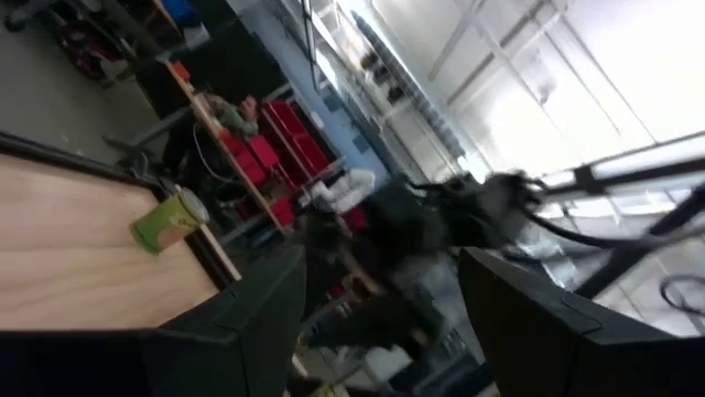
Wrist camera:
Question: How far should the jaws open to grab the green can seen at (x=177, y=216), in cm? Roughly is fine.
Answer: Around 7 cm, I'd say.

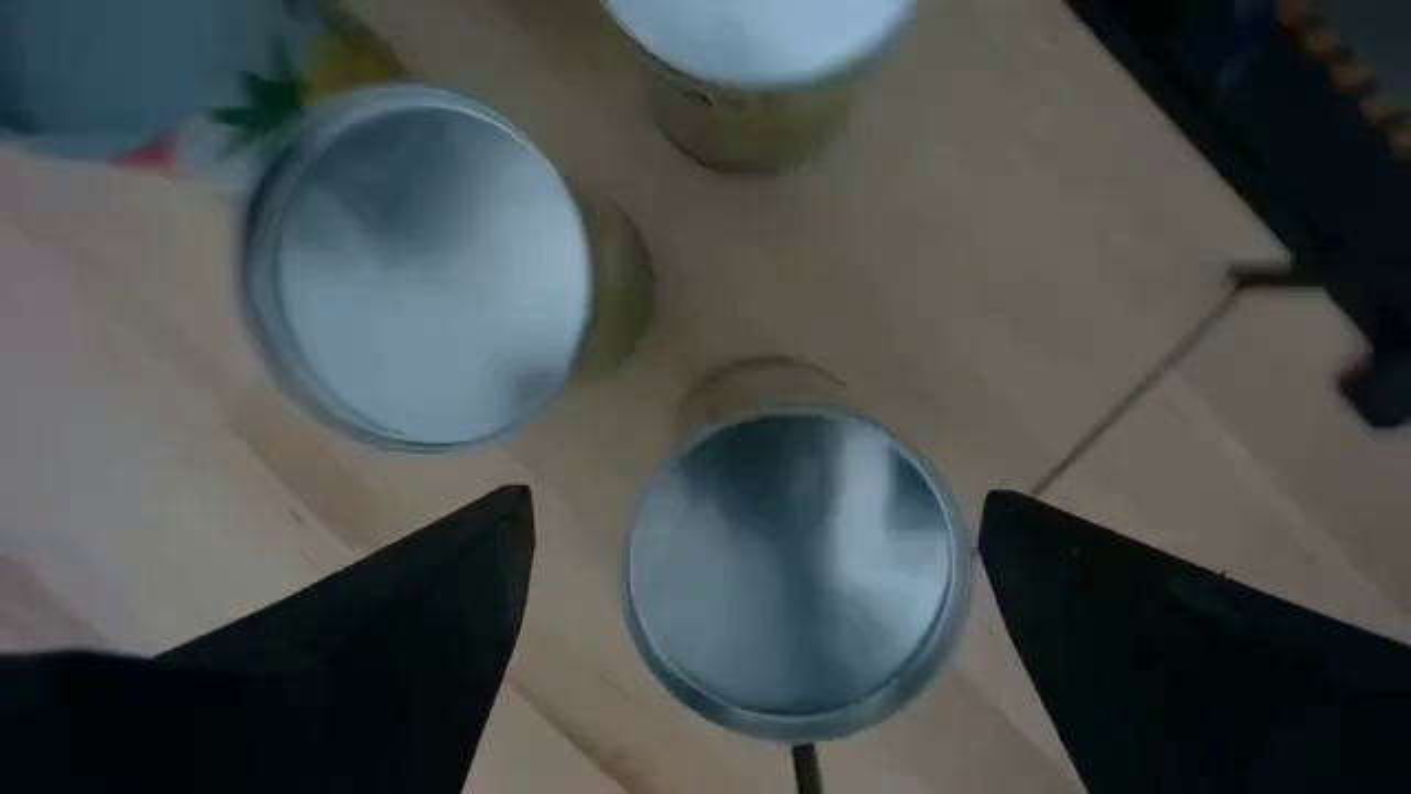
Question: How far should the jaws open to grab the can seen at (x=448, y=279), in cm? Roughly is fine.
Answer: Around 7 cm, I'd say.

